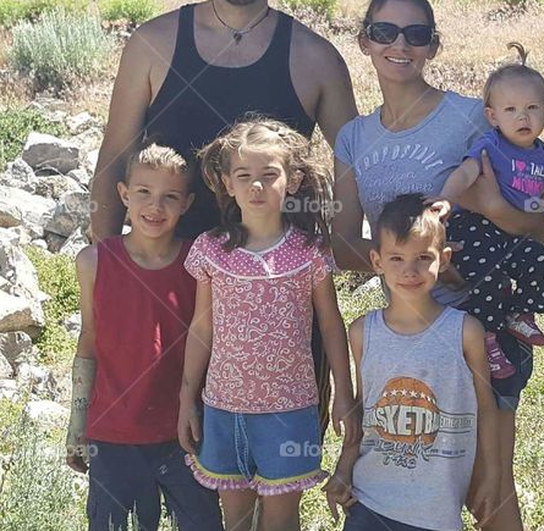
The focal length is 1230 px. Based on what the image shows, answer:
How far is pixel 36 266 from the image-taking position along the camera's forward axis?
321 inches

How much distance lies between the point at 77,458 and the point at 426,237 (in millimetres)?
1415

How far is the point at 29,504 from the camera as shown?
175 inches

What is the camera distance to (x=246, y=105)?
4.02 meters

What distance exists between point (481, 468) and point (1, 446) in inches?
101

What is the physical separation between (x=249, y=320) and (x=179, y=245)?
18.2 inches

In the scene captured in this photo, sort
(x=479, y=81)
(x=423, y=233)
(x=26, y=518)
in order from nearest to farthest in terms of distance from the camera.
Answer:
(x=423, y=233)
(x=26, y=518)
(x=479, y=81)

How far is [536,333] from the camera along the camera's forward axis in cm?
377

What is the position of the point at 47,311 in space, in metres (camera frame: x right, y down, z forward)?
(-1.41, 0.29, 7.80)

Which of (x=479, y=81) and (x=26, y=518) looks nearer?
(x=26, y=518)

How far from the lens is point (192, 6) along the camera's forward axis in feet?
13.6

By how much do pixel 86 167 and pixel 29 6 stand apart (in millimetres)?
5043

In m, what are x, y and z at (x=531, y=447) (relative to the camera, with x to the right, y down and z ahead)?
(1.25, 0.87, 6.02)

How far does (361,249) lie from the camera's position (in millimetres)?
3874

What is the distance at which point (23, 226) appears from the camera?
869cm

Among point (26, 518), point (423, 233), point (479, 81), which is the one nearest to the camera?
point (423, 233)

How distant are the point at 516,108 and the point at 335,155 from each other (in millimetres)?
612

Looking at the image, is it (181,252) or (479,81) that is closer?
(181,252)

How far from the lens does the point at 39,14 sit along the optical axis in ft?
46.5

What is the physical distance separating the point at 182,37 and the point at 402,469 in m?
1.58

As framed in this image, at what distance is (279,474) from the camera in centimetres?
375

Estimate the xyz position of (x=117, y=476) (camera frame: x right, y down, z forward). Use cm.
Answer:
(-49, 67, 399)

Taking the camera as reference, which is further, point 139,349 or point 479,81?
point 479,81
